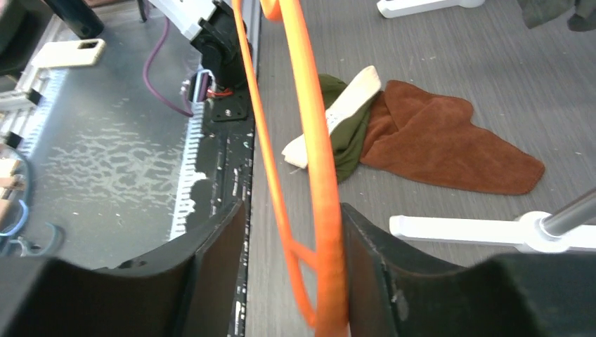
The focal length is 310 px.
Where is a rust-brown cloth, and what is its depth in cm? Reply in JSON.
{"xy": [425, 144], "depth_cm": 43.2}
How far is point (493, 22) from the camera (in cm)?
57.7
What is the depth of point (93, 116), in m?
0.631
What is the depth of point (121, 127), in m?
0.602
